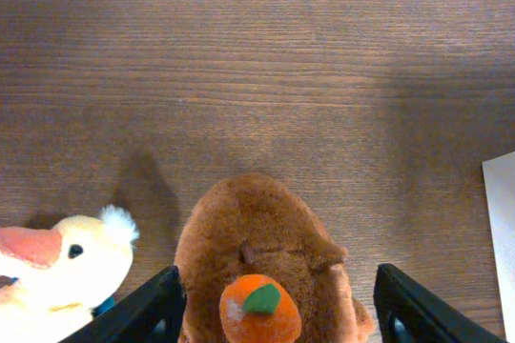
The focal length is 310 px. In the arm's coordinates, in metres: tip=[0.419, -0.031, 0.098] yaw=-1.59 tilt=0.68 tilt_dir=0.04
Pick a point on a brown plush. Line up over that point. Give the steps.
Brown plush: pixel (255, 232)
Spot straight below the gripper: (279, 281)
Error right in the image ≈ -0.010 m
Error up in the image ≈ 0.016 m
Image right, in the arm's axes = (cos(yaw), sin(yaw)) = (cos(-1.59), sin(-1.59)) = (-0.019, -1.000)
Image up, in the arm's axes = (-sin(yaw), cos(yaw)) = (1.000, -0.019)
Move = error right × image right + error up × image up = -0.010 × (-0.019, -1.000) + 0.016 × (1.000, -0.019) = (0.016, 0.010) m
Goal = tip + move = (0.419, -0.031) + (0.016, 0.010) = (0.435, -0.021) m
Distance to move = √(0.016² + 0.010²) = 0.019 m
Lined up before the move (within 0.02 m)? 0.019 < 0.02, so yes
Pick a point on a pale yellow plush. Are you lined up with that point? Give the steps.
Pale yellow plush: pixel (68, 261)
Spot straight below the gripper: (279, 281)
Error right in the image ≈ -0.111 m
Error up in the image ≈ 0.001 m
Image right, in the arm's axes = (cos(yaw), sin(yaw)) = (cos(-1.59), sin(-1.59)) = (-0.019, -1.000)
Image up, in the arm's axes = (-sin(yaw), cos(yaw)) = (1.000, -0.019)
Move = error right × image right + error up × image up = -0.111 × (-0.019, -1.000) + 0.001 × (1.000, -0.019) = (0.003, 0.111) m
Goal = tip + move = (0.419, -0.031) + (0.003, 0.111) = (0.422, 0.080) m
Distance to move = √(0.003² + 0.111²) = 0.111 m
Lined up (within 0.02 m)? 0.111 ≥ 0.02, so no
